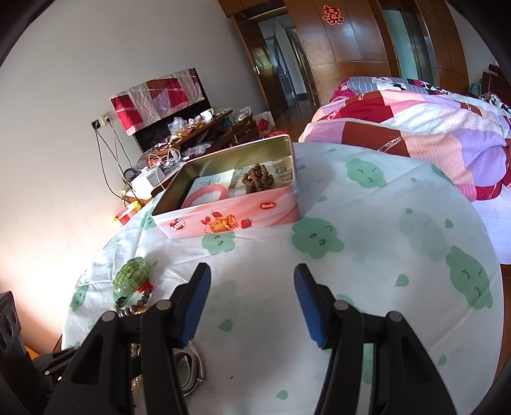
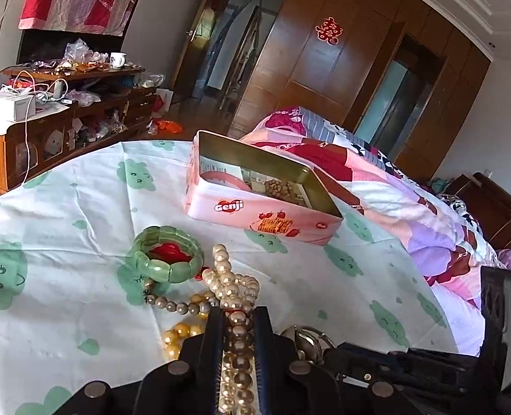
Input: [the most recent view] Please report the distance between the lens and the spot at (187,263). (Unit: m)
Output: About 0.200 m
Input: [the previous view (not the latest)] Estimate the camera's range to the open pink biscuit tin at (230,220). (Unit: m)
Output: About 0.227 m
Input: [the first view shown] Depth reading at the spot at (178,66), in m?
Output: About 1.502 m
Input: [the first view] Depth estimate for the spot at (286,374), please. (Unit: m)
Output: About 0.100 m
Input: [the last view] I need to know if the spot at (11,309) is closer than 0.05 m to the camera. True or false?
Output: False
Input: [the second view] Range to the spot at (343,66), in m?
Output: About 2.753 m
